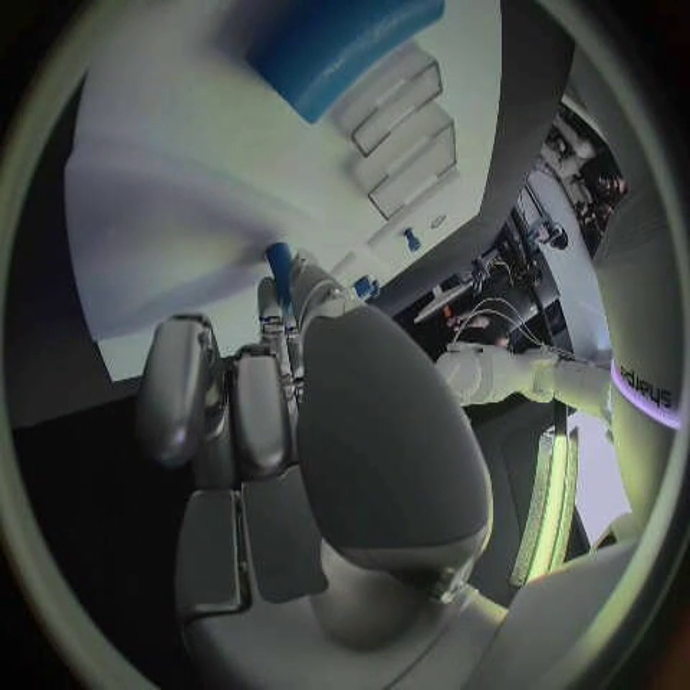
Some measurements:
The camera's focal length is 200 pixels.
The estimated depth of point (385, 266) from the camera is 25.9 cm.
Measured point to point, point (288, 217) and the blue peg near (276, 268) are 2.9 cm apart.
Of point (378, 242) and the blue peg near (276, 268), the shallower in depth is the blue peg near (276, 268).
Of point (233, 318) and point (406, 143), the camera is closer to point (406, 143).
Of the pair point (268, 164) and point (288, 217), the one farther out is point (288, 217).
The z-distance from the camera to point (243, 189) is 8.3 cm.
